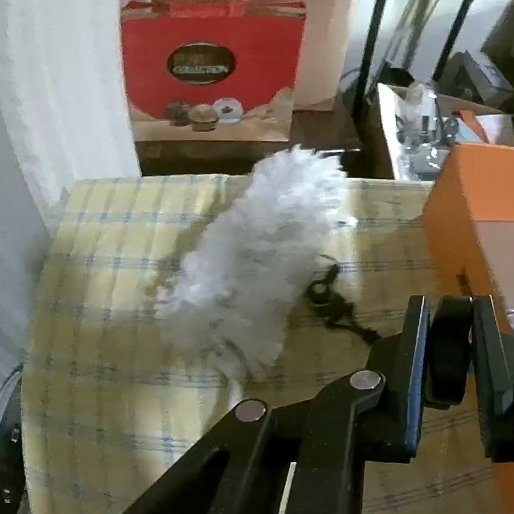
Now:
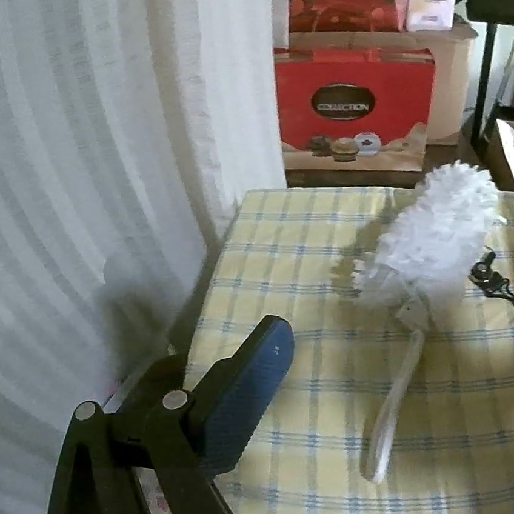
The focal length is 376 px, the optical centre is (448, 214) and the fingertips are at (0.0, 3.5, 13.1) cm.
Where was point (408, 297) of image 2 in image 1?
[212, 341]
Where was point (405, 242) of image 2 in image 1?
[209, 268]
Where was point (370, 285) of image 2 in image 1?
[171, 322]
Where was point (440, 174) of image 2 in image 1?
[270, 165]
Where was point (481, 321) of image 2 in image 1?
[318, 360]
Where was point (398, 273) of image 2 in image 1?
[199, 310]
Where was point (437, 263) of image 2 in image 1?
[248, 296]
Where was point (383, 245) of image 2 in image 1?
[183, 273]
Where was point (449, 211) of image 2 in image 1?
[273, 218]
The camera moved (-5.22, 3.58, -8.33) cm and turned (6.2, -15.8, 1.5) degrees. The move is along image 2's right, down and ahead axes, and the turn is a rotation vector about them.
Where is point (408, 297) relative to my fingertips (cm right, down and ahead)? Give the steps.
Match in image 1: (212, 341)
Lens distortion: too large to triangulate
Estimated depth ≈ 28.6 cm
Right of the camera ≈ -3.2 cm
Down from the camera ≈ 6.5 cm
Offset = (right, down, depth) - fingertips = (-3.2, 6.5, 28.6) - (0.0, 3.5, 13.1) = (-3.2, 3.0, 15.5) cm
If I closed now, would that point be between the fingertips? no
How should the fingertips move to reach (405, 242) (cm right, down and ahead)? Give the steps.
Match in image 1: (209, 268)
Lens distortion: too large to triangulate
Estimated depth ≈ 30.7 cm
Right of the camera = (x - centre x) · depth / focal length = (405 - 448) · 30.7 / 376 = -3.5 cm
Down from the camera = (y - centre y) · depth / focal length = (242 - 214) · 30.7 / 376 = 2.3 cm
Offset = (right, down, depth) - fingertips = (-3.5, 2.3, 30.7) - (0.0, 3.5, 13.1) = (-3.5, -1.2, 17.6) cm
If I closed now, would that point be between the fingertips? no
